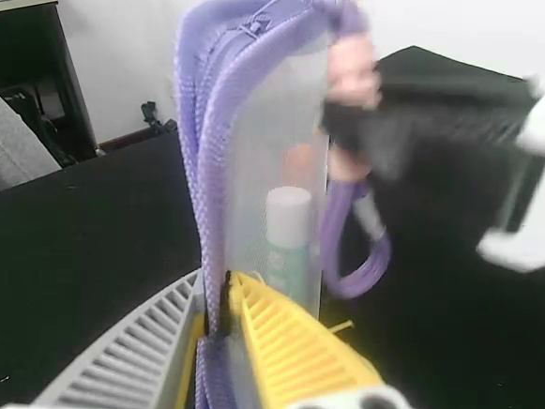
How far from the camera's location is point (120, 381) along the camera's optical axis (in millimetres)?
81

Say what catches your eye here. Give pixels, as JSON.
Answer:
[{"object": "white-capped green tube", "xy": [288, 233]}]

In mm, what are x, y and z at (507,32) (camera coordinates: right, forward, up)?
(343, 636, 251)

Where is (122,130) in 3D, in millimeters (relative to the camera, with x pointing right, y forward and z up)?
(-598, 1682, 293)

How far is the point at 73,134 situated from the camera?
1534 mm

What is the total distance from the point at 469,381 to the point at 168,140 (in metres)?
0.382

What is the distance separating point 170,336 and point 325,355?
1.37 inches

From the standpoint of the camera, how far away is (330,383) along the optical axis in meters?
0.083

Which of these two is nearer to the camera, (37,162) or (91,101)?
(37,162)

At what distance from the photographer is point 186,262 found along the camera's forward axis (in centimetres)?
34.5

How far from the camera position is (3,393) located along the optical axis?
0.856 ft

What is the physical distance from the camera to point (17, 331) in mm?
296

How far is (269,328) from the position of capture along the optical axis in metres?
0.102

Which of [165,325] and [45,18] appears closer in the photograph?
[165,325]

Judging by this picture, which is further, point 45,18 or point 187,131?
point 45,18

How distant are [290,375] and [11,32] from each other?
5.003ft

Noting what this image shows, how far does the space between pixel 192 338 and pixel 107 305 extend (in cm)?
23.4

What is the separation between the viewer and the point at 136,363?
86 millimetres
